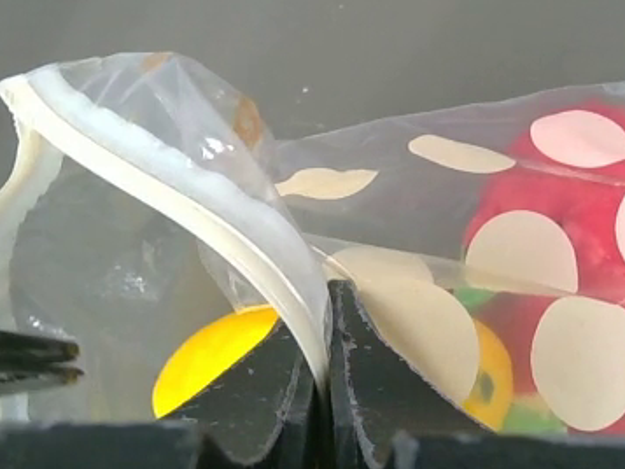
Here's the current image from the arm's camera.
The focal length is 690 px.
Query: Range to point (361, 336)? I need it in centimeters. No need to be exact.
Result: 11 centimeters
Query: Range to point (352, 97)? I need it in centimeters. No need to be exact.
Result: 33 centimeters
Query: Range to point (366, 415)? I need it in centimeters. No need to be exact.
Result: 8 centimeters
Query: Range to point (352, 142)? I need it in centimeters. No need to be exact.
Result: 32 centimeters
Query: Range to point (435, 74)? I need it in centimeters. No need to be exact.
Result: 31 centimeters
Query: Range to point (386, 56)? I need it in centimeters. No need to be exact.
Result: 32 centimeters
